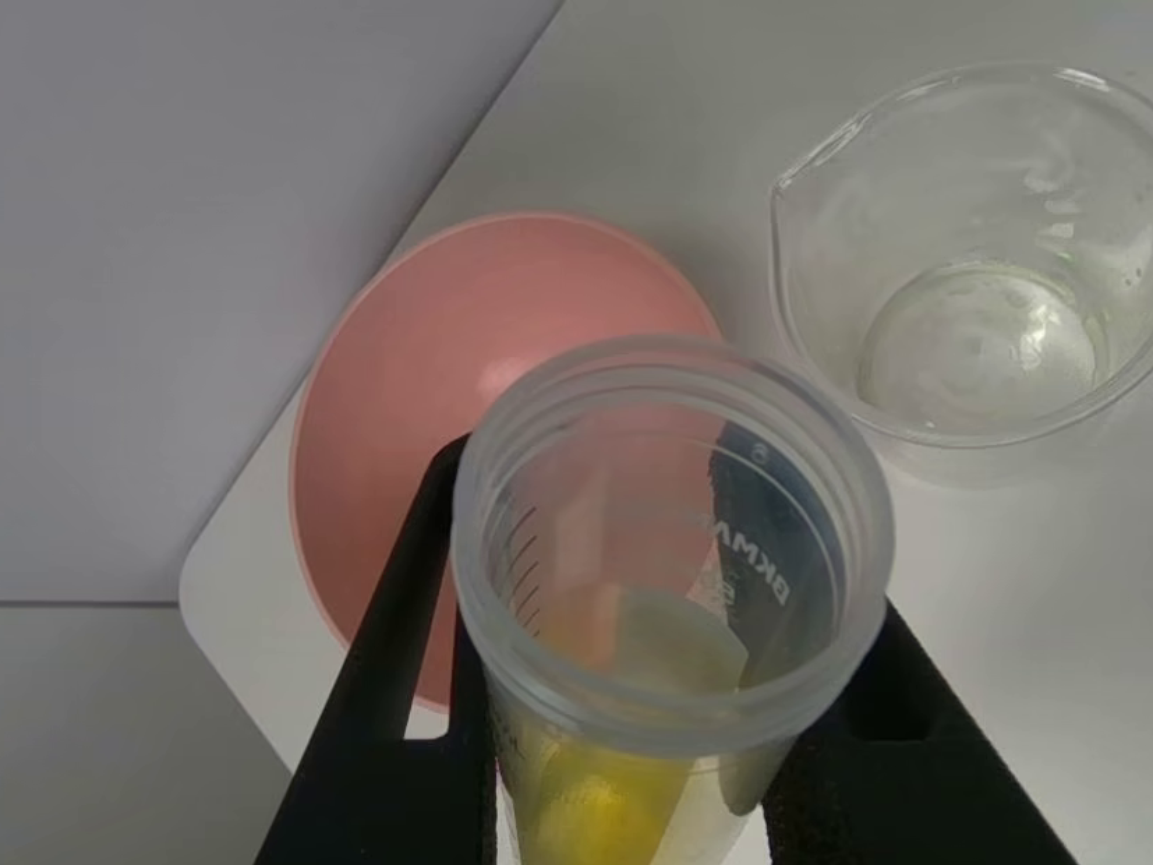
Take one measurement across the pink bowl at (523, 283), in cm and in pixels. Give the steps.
Real span ≈ 13.9 cm
Edges: (293, 515), (632, 235)
Span in the image = sqrt((632 - 293)^2 + (515 - 235)^2) = 440 px
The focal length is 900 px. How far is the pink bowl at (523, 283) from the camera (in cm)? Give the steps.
Depth = focal length * real span / span in the image = 900 * 13.9 / 440 = 28.4 cm
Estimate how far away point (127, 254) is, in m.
0.296
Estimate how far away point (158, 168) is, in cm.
28.4
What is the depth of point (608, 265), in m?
0.266
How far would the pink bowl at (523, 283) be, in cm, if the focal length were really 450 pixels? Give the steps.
Depth = focal length * real span / span in the image = 450 * 13.9 / 440 = 14.2 cm
